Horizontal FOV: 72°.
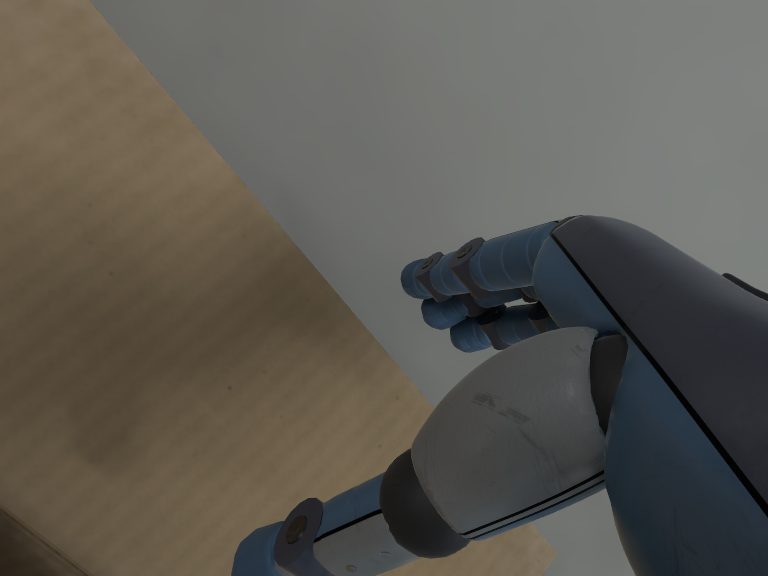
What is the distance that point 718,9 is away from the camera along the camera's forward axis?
0.616 ft

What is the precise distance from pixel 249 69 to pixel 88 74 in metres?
0.101

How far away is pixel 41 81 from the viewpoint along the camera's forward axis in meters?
0.159

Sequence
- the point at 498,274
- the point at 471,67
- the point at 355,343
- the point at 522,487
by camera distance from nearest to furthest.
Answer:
1. the point at 522,487
2. the point at 498,274
3. the point at 355,343
4. the point at 471,67

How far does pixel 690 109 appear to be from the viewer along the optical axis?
20.7 centimetres

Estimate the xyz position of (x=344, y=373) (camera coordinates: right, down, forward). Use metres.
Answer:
(-0.015, 0.033, 0.201)

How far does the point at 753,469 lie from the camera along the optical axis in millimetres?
53

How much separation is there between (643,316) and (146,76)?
16.6 centimetres

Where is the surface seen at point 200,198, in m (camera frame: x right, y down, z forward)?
(-0.062, -0.030, 0.178)

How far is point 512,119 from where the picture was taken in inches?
9.04

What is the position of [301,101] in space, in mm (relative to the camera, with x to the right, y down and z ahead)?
(-40, -91, 255)

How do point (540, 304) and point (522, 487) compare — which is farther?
point (540, 304)

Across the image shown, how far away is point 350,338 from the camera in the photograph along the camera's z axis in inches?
7.93

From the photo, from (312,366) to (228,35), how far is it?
6.45 inches

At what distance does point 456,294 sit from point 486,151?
0.335 ft

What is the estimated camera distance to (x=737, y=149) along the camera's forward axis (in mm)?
210

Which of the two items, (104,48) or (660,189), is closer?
(104,48)

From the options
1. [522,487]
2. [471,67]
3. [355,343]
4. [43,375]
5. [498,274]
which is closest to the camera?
[522,487]

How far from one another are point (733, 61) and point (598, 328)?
17.1 centimetres

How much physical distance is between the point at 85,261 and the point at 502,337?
0.137 m

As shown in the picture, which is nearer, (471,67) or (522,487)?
(522,487)

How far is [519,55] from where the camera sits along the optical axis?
8.46 inches

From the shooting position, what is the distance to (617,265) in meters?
0.090
